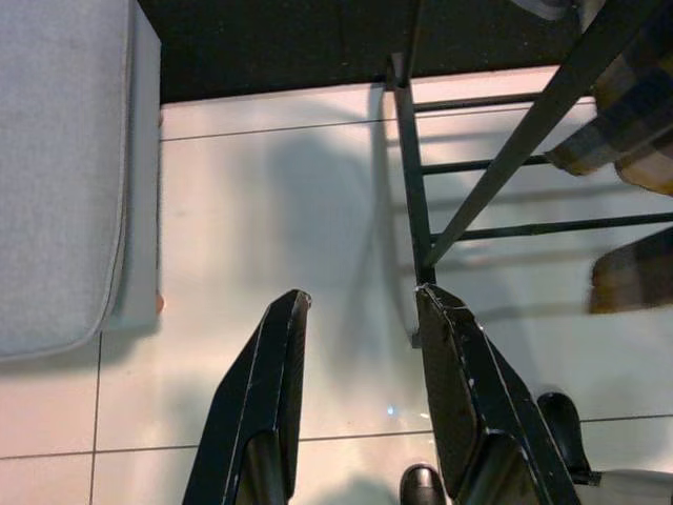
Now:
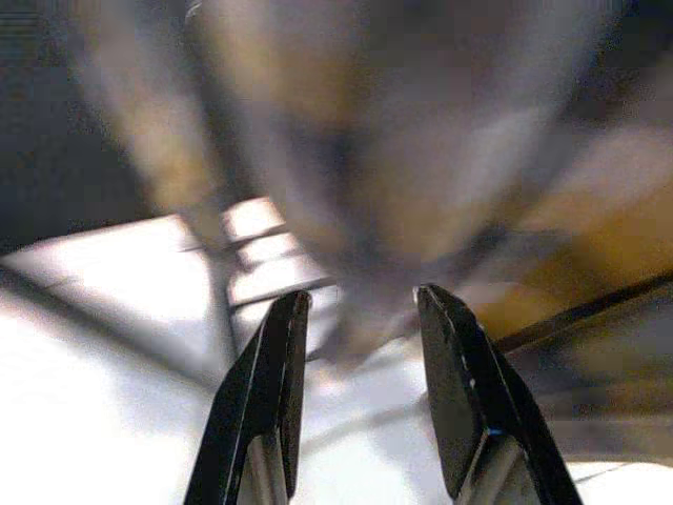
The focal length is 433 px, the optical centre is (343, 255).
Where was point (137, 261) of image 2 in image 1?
[310, 121]
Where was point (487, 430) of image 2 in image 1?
on the gripper
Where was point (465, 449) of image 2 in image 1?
on the gripper
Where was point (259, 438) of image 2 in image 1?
on the gripper
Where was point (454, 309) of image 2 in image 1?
on the gripper
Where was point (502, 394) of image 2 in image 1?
on the gripper
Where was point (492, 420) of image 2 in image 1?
on the gripper
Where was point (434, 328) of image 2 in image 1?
on the gripper
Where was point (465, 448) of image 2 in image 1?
on the gripper
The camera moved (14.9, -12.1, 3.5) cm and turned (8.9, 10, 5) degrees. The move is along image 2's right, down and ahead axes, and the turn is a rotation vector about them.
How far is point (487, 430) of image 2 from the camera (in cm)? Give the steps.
Same point in image 1: it moves with the camera, so can't triangulate
Estimated depth ≈ 6.7 cm
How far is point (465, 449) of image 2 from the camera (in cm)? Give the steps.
Same point in image 1: it moves with the camera, so can't triangulate
Estimated depth ≈ 7.3 cm
